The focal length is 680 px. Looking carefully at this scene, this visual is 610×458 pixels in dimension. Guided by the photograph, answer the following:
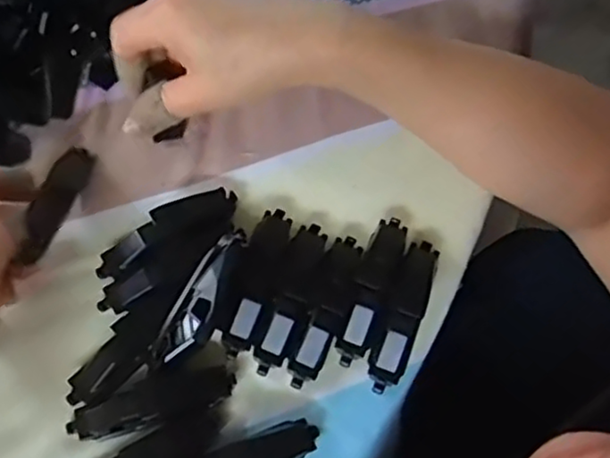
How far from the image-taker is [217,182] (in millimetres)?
382

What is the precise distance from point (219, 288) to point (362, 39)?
141 mm

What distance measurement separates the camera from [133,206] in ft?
1.226

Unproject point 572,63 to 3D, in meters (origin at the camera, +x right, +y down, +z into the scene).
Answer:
(0.567, -0.352, 1.471)

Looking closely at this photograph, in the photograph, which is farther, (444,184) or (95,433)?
(444,184)

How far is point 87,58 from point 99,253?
122mm

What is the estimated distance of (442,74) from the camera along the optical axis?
0.357 m

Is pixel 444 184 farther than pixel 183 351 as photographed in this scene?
Yes

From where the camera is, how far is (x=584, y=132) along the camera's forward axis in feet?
1.187

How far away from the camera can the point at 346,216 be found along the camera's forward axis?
38.2cm

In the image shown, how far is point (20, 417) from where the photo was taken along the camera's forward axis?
0.329 m

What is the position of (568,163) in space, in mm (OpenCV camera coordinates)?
(139, -35, 366)

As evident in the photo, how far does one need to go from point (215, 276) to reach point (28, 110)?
0.158m

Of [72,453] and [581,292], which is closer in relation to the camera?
[72,453]

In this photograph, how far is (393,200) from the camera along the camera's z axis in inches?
15.11

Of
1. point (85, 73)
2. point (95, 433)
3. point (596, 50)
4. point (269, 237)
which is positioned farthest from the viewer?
point (596, 50)

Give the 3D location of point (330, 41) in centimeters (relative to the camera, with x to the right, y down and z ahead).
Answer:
(1.2, -9.2, 33.5)

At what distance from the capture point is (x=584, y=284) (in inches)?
15.88

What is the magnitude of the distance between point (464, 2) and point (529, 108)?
11.2cm

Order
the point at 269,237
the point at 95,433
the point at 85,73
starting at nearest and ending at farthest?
the point at 95,433 → the point at 269,237 → the point at 85,73

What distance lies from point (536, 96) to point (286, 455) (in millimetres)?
223

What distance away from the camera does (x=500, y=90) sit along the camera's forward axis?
36.1cm

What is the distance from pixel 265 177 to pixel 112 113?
0.104 meters
